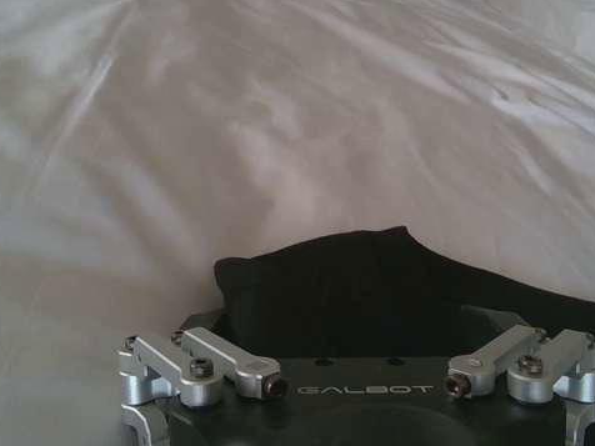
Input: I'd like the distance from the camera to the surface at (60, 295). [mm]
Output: Around 173 millimeters.
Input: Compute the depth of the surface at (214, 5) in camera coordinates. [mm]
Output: Around 473 millimeters.
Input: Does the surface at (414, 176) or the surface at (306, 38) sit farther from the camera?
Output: The surface at (306, 38).
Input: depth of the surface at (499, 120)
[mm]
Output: Around 457 millimeters.
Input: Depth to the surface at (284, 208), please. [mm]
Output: Around 261 millimeters.
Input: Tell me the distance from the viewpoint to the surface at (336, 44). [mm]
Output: Around 508 millimeters.
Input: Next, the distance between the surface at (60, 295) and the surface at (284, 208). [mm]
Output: Around 119 millimeters.
